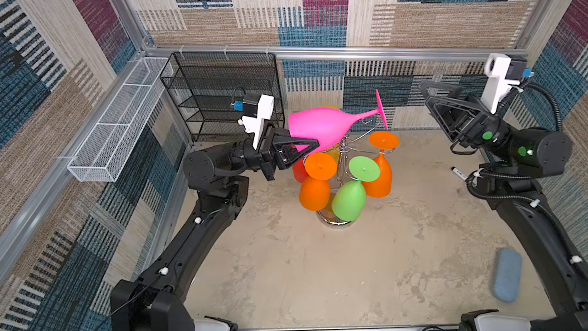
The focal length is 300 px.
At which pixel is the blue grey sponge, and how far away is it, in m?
(504, 286), 0.833 m
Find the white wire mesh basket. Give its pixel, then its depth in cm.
(101, 157), 71.3 cm
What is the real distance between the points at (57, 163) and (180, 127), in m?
0.582
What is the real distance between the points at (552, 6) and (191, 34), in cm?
106.8
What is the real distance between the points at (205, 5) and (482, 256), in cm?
110.1
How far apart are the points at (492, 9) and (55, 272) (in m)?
1.304
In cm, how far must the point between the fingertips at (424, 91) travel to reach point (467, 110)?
7.8
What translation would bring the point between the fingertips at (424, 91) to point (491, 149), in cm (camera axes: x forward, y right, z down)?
1.8, 12.2, 9.6
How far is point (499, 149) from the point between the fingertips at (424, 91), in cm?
16.3
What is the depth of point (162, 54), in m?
0.942
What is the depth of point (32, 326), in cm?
58.4
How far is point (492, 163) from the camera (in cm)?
54.3
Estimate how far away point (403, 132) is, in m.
1.267
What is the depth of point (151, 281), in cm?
42.4
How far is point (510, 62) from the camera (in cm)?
44.3
